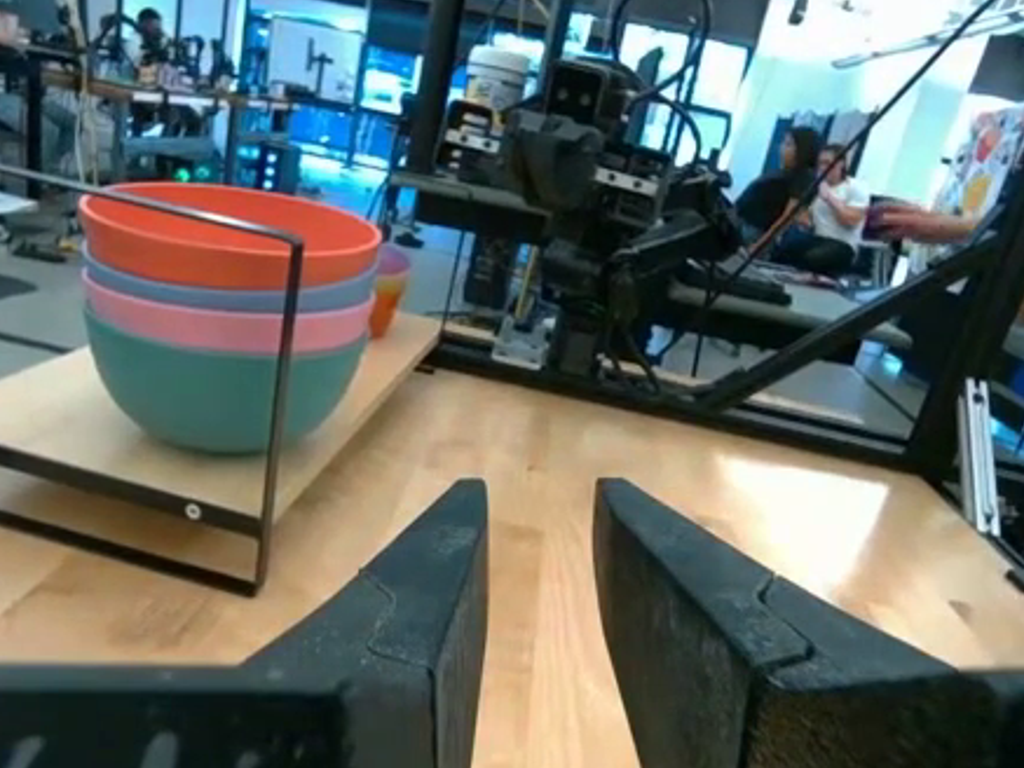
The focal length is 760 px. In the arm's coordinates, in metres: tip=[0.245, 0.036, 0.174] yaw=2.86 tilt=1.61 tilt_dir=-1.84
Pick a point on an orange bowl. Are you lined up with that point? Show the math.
Orange bowl: at (167, 247)
Spot straight below the gripper: below the picture
Gap right in the picture ≈ -0.154 m
Gap up in the picture ≈ 0.251 m
Picture right, in the arm's axes = (cos(yaw), sin(yaw)) = (cos(2.86), sin(2.86)) = (-0.961, 0.278)
Picture up, in the arm's axes = (-sin(yaw), cos(yaw)) = (-0.278, -0.961)
Move = gap right × picture right + gap up × picture up = -0.154 × (-0.961, 0.278) + 0.251 × (-0.278, -0.961) = (0.078, -0.284) m
Goal = tip + move = (0.245, 0.036) + (0.078, -0.284) = (0.323, -0.248) m
Distance to move = √(0.078² + (-0.284)²) = 0.295 m
Lined up (within 0.02 m)? 0.295 ≥ 0.02, so no
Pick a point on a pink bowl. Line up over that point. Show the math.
Pink bowl: at (186, 326)
Spot straight below the gripper: below the picture
Gap right in the picture ≈ -0.143 m
Gap up in the picture ≈ 0.251 m
Picture right, in the arm's axes = (cos(yaw), sin(yaw)) = (cos(2.86), sin(2.86)) = (-0.961, 0.278)
Picture up, in the arm's axes = (-sin(yaw), cos(yaw)) = (-0.278, -0.961)
Move = gap right × picture right + gap up × picture up = -0.143 × (-0.961, 0.278) + 0.251 × (-0.278, -0.961) = (0.068, -0.281) m
Goal = tip + move = (0.245, 0.036) + (0.068, -0.281) = (0.313, -0.245) m
Distance to move = √(0.068² + (-0.281)²) = 0.289 m
Lined up before the move (within 0.02 m)? 0.289 ≥ 0.02, so no
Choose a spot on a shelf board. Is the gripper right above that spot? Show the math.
Shelf board: at (45, 415)
Spot straight below the gripper: below the picture
Gap right in the picture ≈ -0.233 m
Gap up in the picture ≈ 0.295 m
Picture right, in the arm's axes = (cos(yaw), sin(yaw)) = (cos(2.86), sin(2.86)) = (-0.961, 0.278)
Picture up, in the arm's axes = (-sin(yaw), cos(yaw)) = (-0.278, -0.961)
Move = gap right × picture right + gap up × picture up = -0.233 × (-0.961, 0.278) + 0.295 × (-0.278, -0.961) = (0.142, -0.348) m
Goal = tip + move = (0.245, 0.036) + (0.142, -0.348) = (0.387, -0.312) m
Distance to move = √(0.142² + (-0.348)²) = 0.376 m
Lined up (within 0.02 m)? 0.376 ≥ 0.02, so no
